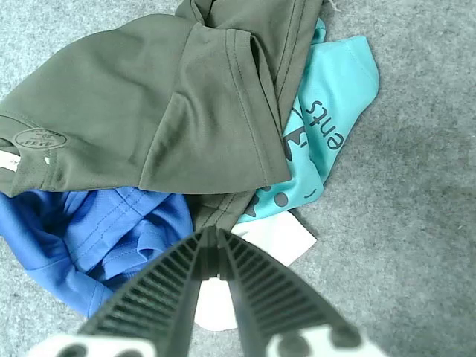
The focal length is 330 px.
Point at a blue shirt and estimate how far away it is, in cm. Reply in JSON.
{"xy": [89, 231], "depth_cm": 22.8}
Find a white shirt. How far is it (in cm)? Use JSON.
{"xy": [275, 239], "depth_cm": 25.9}
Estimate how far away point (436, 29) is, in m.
0.266
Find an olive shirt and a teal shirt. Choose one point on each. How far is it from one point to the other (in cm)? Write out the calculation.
Olive shirt: at (149, 112), depth ~ 24.4 cm
Teal shirt: at (328, 126), depth ~ 26.0 cm
Difference in the image plane ~ 13.5 cm
Depth difference = 26.0 - 24.4 = 1.6 cm
Distance = sqrt(difference in the image plane**2 + depth difference**2) = sqrt(13.5**2 + 1.6**2) = 13.6 cm
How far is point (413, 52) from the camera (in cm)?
26.8
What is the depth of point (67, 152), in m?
0.218
